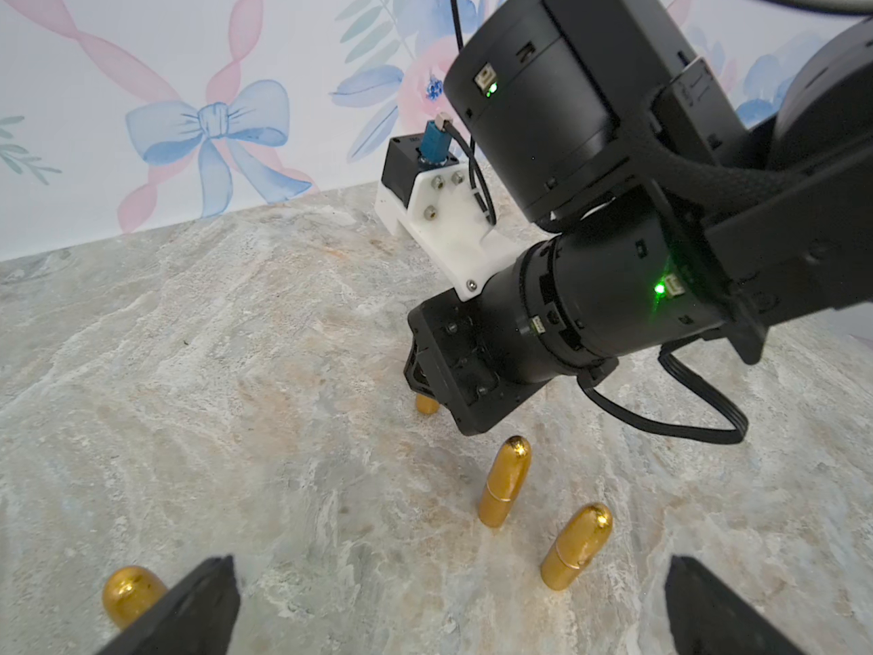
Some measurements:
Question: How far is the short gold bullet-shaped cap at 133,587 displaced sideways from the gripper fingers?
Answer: Around 11.9 cm to the left.

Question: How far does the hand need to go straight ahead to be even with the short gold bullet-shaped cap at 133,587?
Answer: Around 4.6 cm to go.

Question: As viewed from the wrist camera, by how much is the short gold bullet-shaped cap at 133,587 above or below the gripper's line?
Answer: It's 7.3 cm down.

